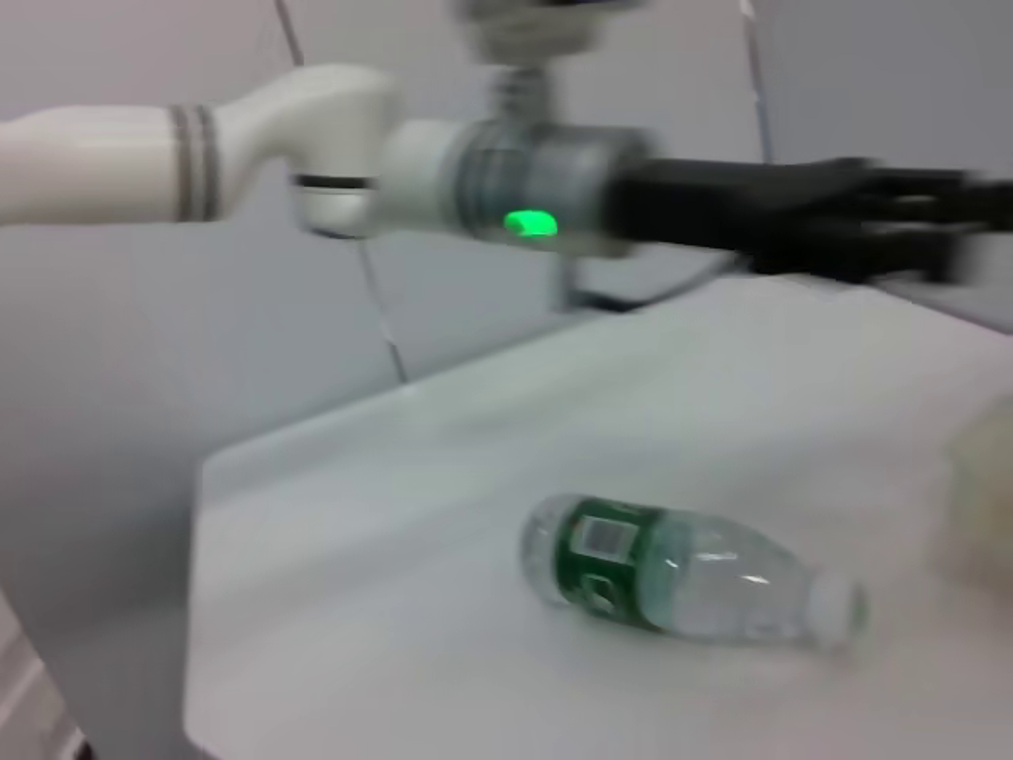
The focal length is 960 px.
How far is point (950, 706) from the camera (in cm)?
40.9
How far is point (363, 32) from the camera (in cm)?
81.2
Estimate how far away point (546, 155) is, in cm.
46.9
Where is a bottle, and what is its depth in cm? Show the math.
Pixel: (689, 572)
Edge pixels: (519, 548), (864, 605)
Span in the image = √((864 - 519)² + (605 - 548)²) = 350 px
Real span ≈ 18.1 cm
Distance = focal length × real span / span in the image = 960 × 18.1 / 350 = 49.6 cm
